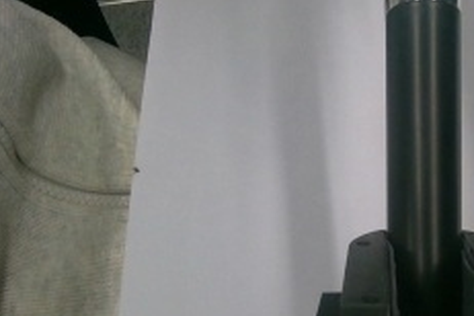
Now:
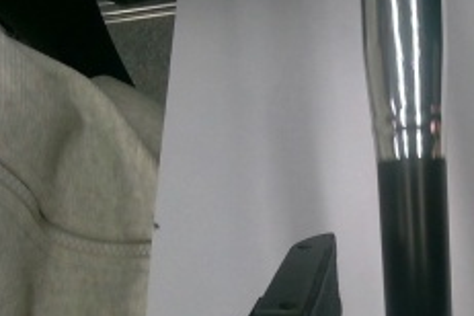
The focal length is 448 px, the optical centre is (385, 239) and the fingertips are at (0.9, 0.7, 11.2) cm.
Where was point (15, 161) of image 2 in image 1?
out of view
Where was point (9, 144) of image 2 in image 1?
out of view
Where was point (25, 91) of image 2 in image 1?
out of view
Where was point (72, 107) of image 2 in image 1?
[51, 53]
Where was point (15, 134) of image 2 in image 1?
out of view
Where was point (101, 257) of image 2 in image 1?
[82, 206]
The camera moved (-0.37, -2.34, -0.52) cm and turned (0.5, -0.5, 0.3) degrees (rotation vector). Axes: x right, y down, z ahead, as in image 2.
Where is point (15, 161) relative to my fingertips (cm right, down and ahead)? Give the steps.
Same point in image 1: out of view, so can't triangulate
Depth by eye ≈ 19.1 cm
Right of the camera ≈ -16.0 cm
Down from the camera ≈ -3.4 cm
From the fingertips = (right, down, depth) - fingertips = (-16.0, -3.4, 19.1) - (0.9, 0.7, 11.2) = (-16.9, -4.1, 7.9) cm
Would closing now pinch that exact spot? no
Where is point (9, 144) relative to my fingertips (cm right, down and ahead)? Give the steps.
Same point in image 1: out of view, so can't triangulate
Depth by eye ≈ 19.0 cm
Right of the camera ≈ -16.1 cm
Down from the camera ≈ -4.1 cm
From the fingertips = (right, down, depth) - fingertips = (-16.1, -4.1, 19.0) - (0.9, 0.7, 11.2) = (-17.0, -4.8, 7.8) cm
Would closing now pinch that exact spot? no
